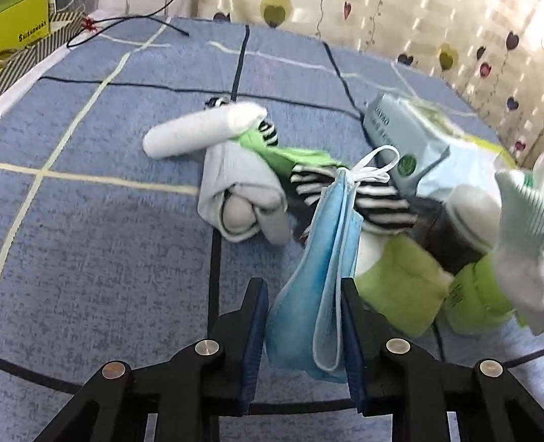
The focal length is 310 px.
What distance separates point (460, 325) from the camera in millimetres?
201

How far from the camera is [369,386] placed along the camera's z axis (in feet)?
0.220

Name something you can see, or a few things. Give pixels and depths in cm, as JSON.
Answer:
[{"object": "blue bed cover", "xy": [72, 249], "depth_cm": 18.5}, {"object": "blue face mask", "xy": [326, 264], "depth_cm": 11.2}, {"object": "white roll", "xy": [204, 130], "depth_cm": 21.5}]

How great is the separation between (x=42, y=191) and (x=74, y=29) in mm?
414

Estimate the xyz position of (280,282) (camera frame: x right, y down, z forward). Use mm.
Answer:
(6, 41, 209)

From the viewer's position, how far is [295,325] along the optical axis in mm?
102

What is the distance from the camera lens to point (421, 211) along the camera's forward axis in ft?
0.944

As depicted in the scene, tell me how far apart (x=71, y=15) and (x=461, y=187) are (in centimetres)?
70.4

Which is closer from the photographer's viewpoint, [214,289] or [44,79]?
[214,289]

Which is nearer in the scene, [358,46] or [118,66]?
[118,66]

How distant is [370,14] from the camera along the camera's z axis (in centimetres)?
60.0

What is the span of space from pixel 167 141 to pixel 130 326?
0.143 m

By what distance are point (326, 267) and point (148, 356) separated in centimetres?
11.9

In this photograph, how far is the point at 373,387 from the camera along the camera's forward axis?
0.067 metres

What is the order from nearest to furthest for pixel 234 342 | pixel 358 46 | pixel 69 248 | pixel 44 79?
pixel 234 342 → pixel 69 248 → pixel 44 79 → pixel 358 46

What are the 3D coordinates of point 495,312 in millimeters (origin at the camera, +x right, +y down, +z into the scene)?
(159, 69, 176)

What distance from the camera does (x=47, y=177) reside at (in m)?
0.214

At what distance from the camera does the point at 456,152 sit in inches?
9.98
